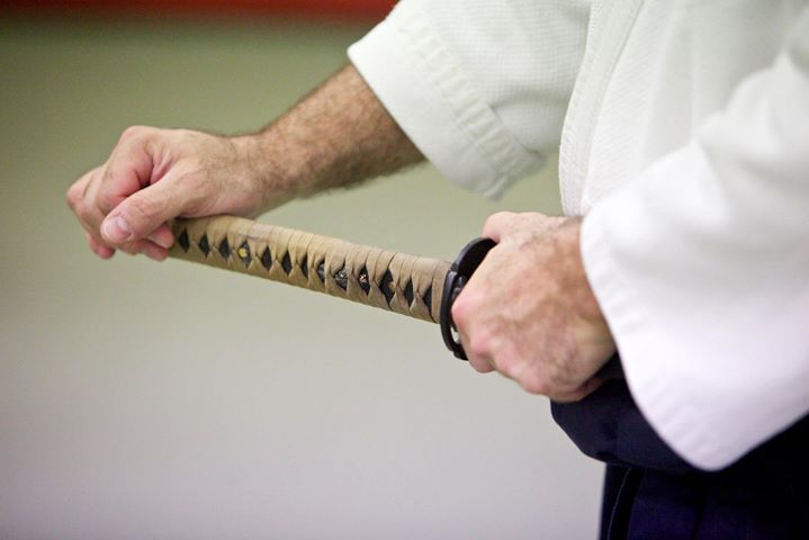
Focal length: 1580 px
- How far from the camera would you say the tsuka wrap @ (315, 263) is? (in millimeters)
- It's 1040 mm away.
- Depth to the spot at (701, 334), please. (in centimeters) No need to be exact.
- Its depth is about 83 cm.
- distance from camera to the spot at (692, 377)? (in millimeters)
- Around 832 mm.
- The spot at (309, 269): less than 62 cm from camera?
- No
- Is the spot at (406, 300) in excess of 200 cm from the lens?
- No
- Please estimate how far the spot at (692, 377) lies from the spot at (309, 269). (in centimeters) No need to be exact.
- I'd say 31 cm.
